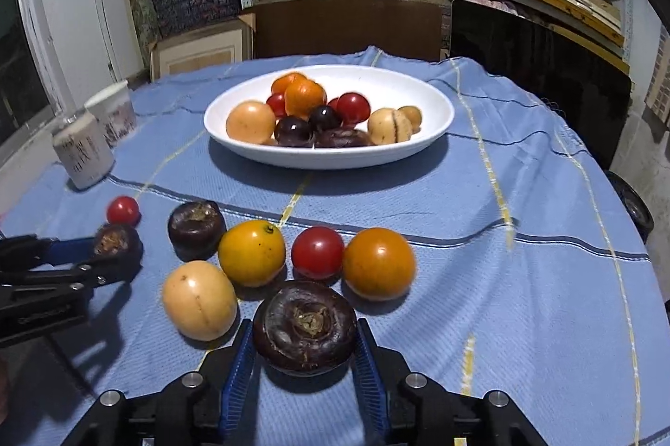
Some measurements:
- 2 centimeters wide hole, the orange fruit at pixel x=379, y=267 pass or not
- nope
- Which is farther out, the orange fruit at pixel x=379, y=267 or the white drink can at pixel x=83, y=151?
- the white drink can
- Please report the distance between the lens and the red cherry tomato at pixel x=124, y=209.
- about 19.7 centimeters
